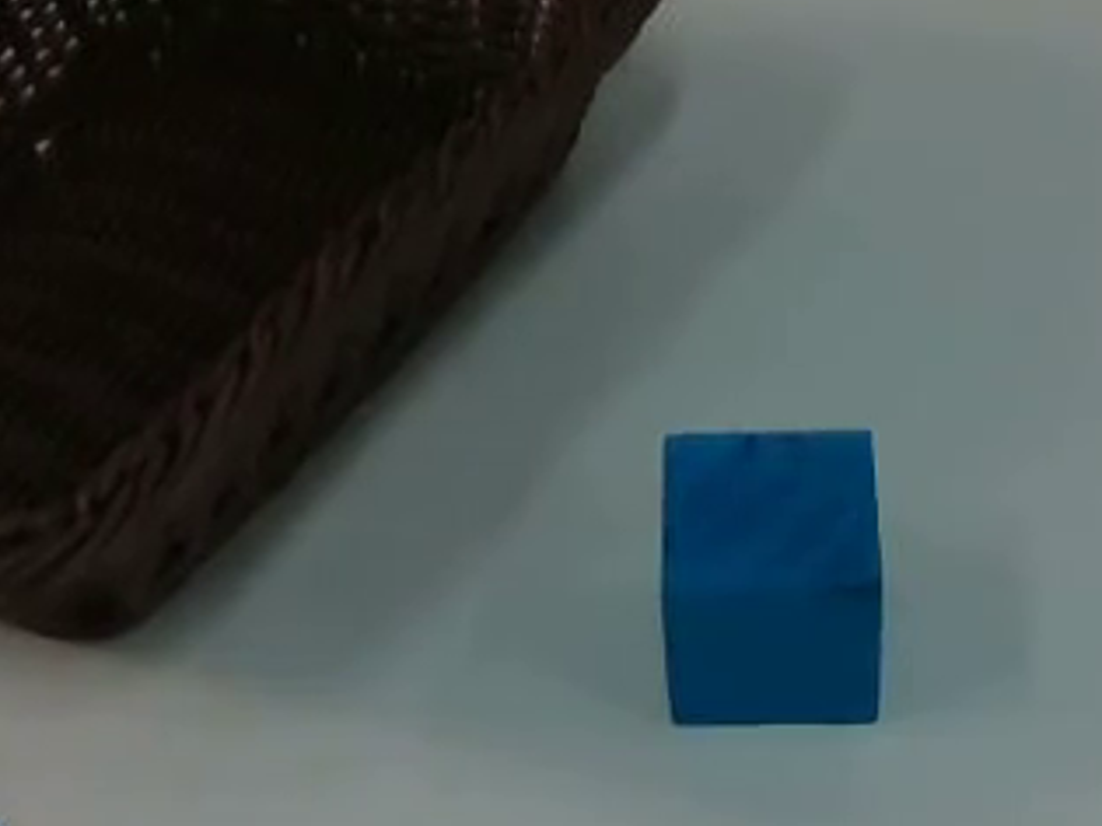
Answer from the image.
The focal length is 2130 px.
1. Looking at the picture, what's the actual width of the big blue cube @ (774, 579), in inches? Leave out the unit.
1.9
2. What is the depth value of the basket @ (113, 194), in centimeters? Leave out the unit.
62.6
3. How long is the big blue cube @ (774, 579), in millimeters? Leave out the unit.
68
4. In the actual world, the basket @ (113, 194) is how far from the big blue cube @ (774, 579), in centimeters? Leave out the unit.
27.4
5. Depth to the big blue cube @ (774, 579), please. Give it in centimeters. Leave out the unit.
46.8
